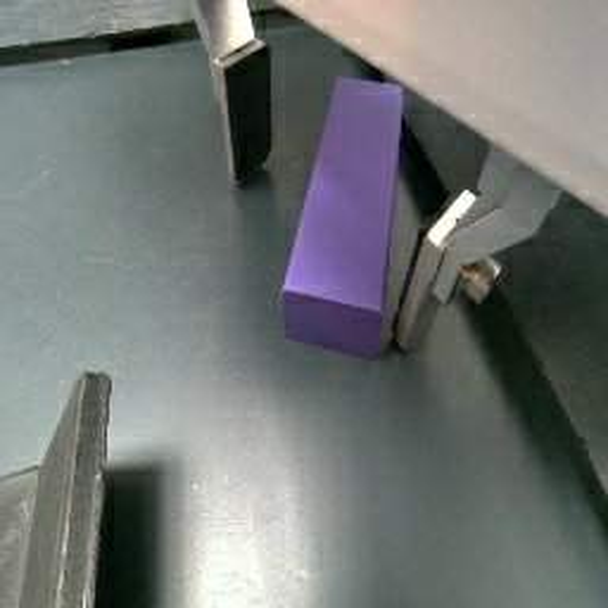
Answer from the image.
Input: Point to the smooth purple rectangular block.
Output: (x=345, y=217)
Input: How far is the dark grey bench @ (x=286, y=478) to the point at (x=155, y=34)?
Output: around 24 cm
